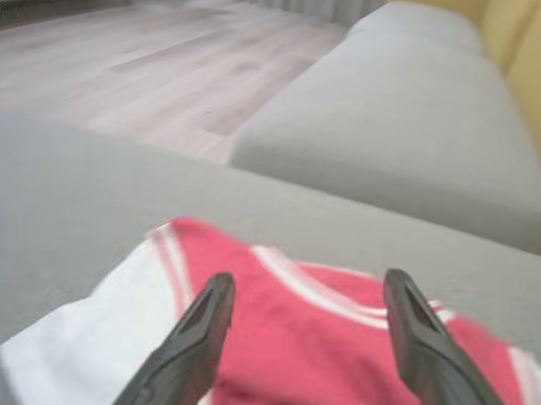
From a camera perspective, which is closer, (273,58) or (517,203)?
(517,203)

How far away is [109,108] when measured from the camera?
148.9 centimetres

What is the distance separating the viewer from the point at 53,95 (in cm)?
153.2

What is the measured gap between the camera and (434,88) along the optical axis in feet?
2.841

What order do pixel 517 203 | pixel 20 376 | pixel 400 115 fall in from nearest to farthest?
pixel 20 376 → pixel 517 203 → pixel 400 115

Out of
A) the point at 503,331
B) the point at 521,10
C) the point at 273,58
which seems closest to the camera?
the point at 503,331

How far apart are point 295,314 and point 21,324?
184mm

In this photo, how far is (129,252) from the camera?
309mm

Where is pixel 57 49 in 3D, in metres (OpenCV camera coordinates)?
(-1.025, -0.732, 1.983)

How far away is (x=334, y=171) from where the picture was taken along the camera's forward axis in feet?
1.976

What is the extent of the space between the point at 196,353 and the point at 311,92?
2.443 ft

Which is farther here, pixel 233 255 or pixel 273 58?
pixel 273 58

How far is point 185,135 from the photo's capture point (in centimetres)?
137.1

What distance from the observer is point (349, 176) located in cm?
59.6

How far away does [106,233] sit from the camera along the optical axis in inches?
12.87

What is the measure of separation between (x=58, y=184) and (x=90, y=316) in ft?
0.664

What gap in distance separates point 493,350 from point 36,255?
0.340 m

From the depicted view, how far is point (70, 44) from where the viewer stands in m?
2.068

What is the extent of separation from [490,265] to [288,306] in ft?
0.847

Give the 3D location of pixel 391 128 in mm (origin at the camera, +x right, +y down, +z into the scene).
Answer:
(211, -128, 657)

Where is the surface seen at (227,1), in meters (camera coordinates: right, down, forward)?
(-0.377, -1.802, 3.665)

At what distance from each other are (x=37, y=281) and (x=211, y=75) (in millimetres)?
1768

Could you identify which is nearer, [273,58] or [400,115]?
[400,115]
